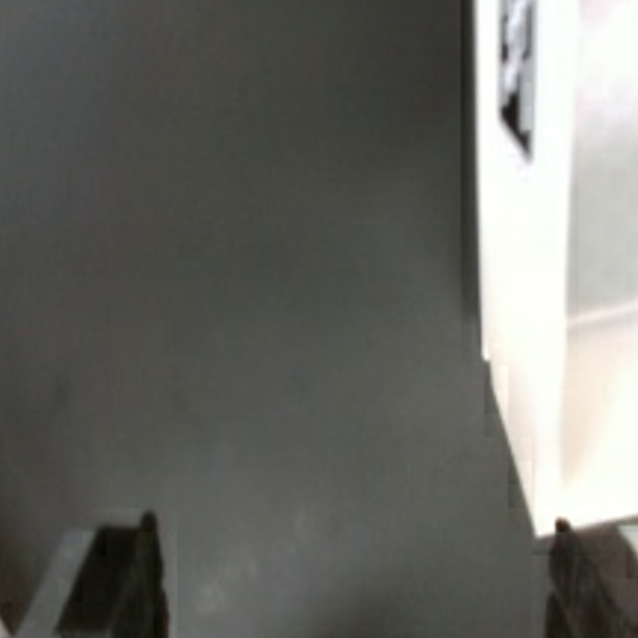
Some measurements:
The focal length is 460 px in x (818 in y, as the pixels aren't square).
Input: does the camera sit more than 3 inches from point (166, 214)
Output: Yes.
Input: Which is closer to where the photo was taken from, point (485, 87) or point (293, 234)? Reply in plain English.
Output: Point (485, 87).
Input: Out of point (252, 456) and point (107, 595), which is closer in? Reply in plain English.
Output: The nearer one is point (107, 595).
